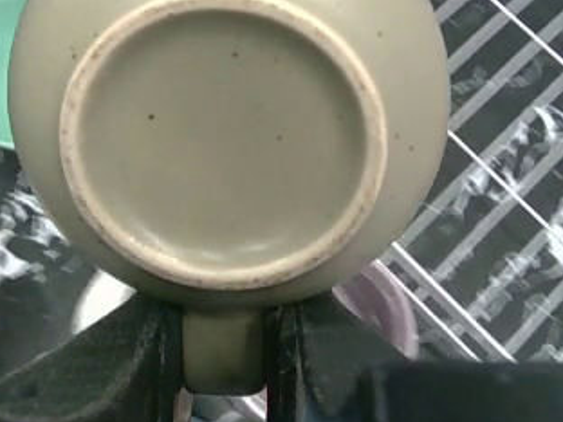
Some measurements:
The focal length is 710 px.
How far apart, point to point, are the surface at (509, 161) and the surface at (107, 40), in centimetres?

40.5

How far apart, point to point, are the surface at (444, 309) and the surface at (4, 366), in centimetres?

25.5

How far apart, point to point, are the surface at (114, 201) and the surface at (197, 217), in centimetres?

1.1

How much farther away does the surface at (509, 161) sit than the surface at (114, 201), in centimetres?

35.9

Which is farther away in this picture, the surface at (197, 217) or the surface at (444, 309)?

surface at (444, 309)

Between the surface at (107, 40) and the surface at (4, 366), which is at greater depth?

surface at (4, 366)

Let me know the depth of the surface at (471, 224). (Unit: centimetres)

43.8

